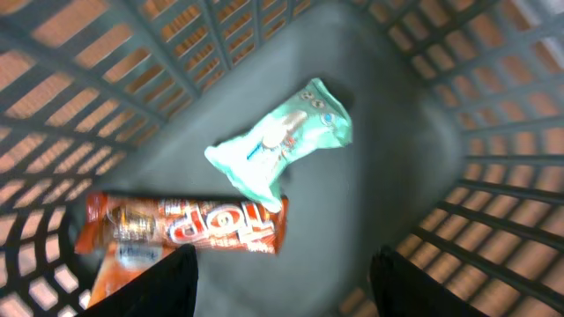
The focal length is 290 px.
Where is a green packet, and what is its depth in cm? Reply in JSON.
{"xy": [308, 124], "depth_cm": 23.8}
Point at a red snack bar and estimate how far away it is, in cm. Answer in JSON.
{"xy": [230, 224], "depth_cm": 25.3}
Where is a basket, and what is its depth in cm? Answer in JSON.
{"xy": [139, 78], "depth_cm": 17.0}
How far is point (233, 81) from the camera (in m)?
0.269
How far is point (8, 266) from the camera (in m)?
0.193
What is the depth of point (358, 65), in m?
0.289
